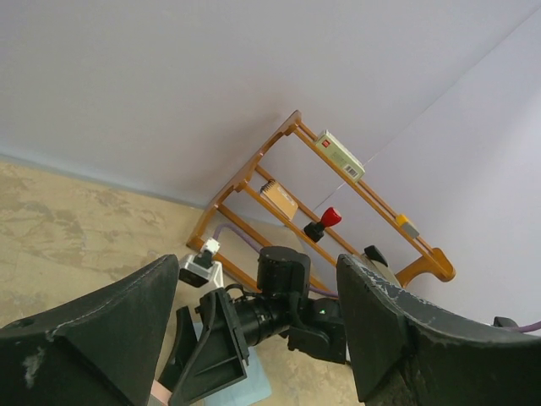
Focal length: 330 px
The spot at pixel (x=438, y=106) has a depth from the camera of 89.7 centimetres.
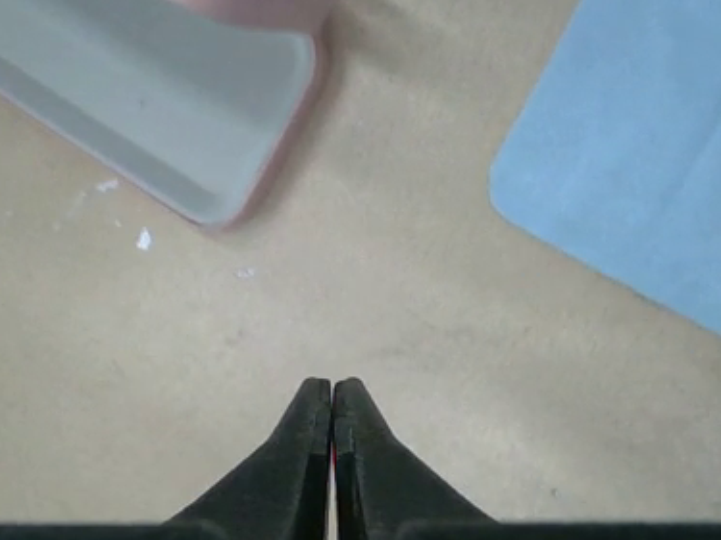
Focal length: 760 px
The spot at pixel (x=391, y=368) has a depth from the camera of 23.4 centimetres.
